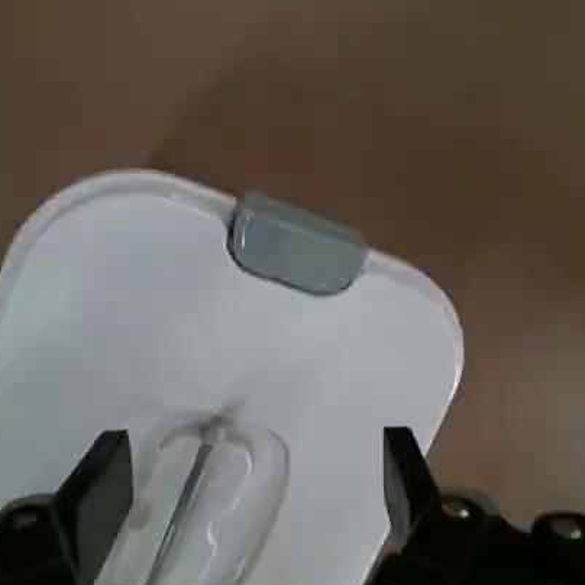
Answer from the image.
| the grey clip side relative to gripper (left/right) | right |
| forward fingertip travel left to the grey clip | 4.3in |
